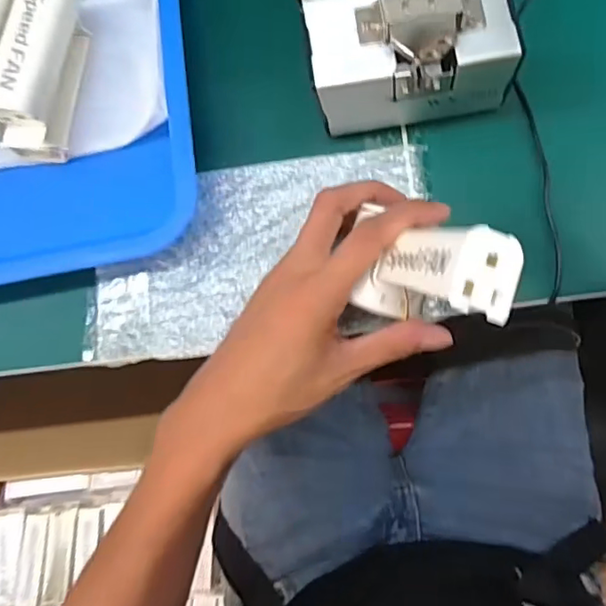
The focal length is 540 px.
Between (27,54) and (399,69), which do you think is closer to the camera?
(399,69)

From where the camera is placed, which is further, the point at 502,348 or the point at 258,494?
the point at 502,348

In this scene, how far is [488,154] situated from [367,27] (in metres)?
0.123

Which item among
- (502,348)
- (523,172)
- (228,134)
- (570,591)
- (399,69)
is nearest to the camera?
(399,69)

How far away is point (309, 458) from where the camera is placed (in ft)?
1.679

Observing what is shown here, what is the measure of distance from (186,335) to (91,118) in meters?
0.173

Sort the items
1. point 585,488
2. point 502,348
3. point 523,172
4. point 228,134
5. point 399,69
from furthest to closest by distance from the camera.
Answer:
point 502,348 > point 585,488 > point 228,134 > point 523,172 > point 399,69

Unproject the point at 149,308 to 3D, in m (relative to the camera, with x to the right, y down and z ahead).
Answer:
(-0.094, -0.002, 0.375)

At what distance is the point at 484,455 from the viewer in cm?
52.1

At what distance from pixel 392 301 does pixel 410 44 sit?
0.481 feet

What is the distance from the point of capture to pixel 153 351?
0.376 meters

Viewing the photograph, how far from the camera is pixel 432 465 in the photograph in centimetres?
54.2

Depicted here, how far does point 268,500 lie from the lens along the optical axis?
0.514 m

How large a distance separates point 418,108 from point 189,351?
8.50 inches

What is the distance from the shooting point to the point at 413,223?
0.903 feet

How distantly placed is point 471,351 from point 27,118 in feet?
1.536

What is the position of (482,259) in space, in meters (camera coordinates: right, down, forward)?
(0.071, -0.018, 0.199)

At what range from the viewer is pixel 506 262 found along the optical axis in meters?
0.202

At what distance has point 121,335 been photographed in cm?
37.6

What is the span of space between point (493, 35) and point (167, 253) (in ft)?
0.820

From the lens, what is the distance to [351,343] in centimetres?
29.9

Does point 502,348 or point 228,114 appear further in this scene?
point 502,348

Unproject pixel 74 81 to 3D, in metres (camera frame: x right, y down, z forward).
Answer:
(-0.161, -0.165, 0.397)
